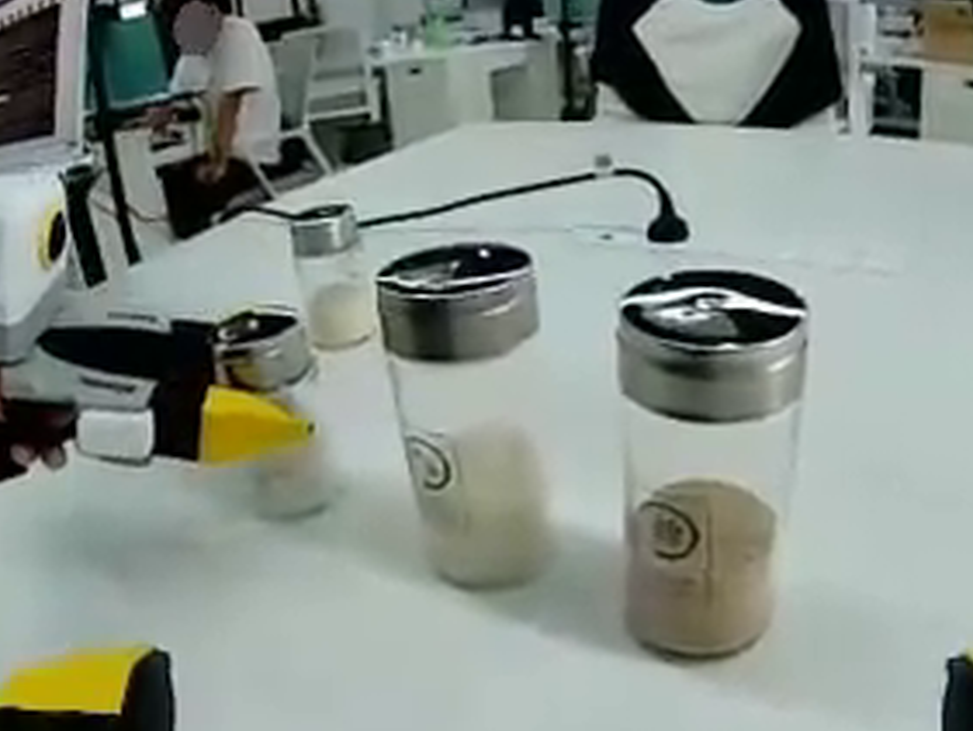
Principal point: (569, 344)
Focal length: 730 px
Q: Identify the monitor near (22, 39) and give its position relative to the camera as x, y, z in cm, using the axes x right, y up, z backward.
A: -66.3, 36.6, -67.4
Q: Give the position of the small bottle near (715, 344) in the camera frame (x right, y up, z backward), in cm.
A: 4.0, -0.3, -17.9
